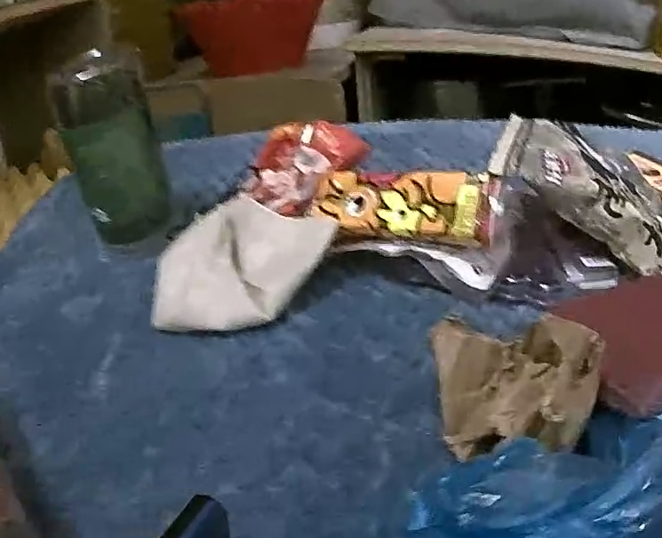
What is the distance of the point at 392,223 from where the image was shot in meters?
0.258

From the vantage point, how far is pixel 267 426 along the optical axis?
200 millimetres

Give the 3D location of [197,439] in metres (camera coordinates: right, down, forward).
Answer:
(-0.053, 0.062, 0.198)

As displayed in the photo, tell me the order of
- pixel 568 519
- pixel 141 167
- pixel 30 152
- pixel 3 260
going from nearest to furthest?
pixel 568 519 → pixel 141 167 → pixel 3 260 → pixel 30 152

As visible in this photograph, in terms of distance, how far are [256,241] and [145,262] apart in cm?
8.8

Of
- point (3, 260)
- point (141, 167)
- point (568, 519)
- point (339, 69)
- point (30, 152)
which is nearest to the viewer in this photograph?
point (568, 519)

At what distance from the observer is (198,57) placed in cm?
100.8

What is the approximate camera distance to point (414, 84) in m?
0.888

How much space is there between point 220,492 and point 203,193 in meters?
0.261

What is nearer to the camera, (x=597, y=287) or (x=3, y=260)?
(x=597, y=287)

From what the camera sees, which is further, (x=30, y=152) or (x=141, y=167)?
(x=30, y=152)

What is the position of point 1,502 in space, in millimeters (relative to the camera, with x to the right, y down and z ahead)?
(-107, 65, 137)

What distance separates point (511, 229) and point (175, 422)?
0.575 feet

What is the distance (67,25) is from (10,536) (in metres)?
0.778

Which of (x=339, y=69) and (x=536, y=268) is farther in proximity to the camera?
(x=339, y=69)

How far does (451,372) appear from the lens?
6.95 inches

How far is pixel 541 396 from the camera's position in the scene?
0.144 metres

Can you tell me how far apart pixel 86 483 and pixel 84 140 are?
0.616 feet

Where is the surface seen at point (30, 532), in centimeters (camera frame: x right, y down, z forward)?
(-10.2, 7.7, 14.3)

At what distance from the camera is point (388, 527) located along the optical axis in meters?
0.155

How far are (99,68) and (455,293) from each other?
227mm

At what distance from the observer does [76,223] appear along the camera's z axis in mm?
396

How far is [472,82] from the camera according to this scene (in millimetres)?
866
